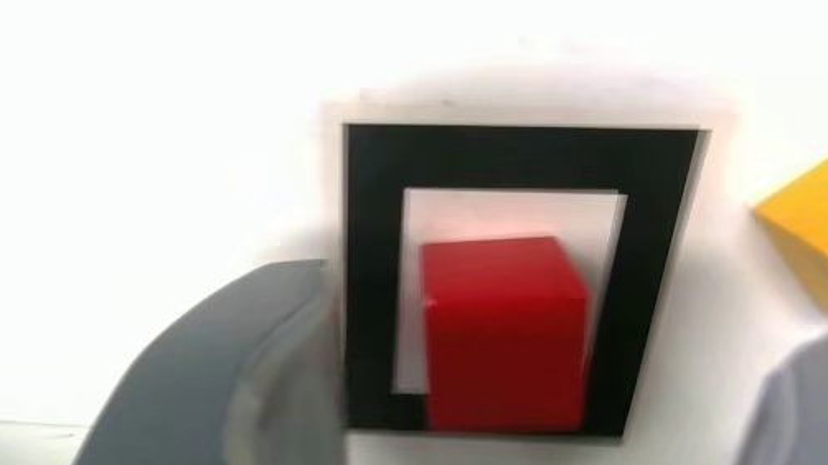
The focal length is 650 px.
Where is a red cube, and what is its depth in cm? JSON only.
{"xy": [503, 299], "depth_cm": 16.1}
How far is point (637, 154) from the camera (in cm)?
18.0
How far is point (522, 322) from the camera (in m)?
0.163
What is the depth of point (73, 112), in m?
0.186
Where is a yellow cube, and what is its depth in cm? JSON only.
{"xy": [812, 218], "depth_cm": 16.5}
